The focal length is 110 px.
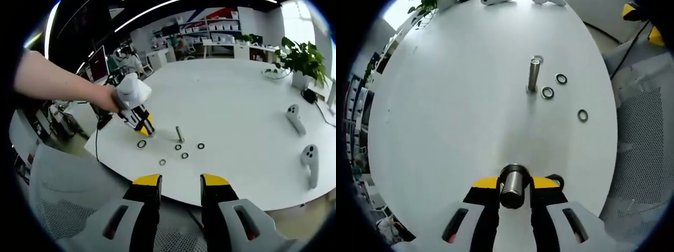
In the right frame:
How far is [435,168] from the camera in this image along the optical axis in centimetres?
14.5

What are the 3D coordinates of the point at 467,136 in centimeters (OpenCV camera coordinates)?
(-6.4, 1.2, 14.7)

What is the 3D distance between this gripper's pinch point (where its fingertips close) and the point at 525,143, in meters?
0.039

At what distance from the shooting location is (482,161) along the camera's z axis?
0.464 ft

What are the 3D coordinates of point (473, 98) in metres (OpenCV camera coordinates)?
(-0.060, -0.043, 0.153)

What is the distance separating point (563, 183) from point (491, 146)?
0.114 meters

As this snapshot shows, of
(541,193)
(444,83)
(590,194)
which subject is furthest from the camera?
(444,83)

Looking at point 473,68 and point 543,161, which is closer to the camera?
point 543,161

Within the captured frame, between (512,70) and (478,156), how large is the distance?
0.135 metres

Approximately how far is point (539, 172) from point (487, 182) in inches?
2.95

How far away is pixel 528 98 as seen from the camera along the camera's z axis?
0.147m

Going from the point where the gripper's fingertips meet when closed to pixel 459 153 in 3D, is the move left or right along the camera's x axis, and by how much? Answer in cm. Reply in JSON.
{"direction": "left", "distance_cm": 7.5}

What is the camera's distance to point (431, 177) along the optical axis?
0.143 m

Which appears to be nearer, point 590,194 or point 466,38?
point 590,194

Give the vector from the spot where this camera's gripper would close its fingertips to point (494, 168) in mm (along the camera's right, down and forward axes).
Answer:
(-23, 3, 15)

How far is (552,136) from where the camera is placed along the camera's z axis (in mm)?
139

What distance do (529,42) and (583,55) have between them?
0.109 meters

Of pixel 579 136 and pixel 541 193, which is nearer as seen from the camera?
pixel 541 193

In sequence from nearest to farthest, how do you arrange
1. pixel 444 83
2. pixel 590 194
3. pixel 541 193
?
pixel 541 193 → pixel 590 194 → pixel 444 83

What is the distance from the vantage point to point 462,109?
152 mm

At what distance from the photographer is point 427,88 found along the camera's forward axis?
0.540ft

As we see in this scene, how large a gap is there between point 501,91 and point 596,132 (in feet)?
0.508

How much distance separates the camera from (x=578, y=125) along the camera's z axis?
0.138 m

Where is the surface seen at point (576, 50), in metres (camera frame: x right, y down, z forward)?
(0.122, -0.152, 0.153)

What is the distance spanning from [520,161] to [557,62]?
0.541 ft

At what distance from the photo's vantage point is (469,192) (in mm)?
71

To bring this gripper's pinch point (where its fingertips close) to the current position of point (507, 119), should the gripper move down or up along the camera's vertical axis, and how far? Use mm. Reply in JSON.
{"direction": "up", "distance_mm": 61}
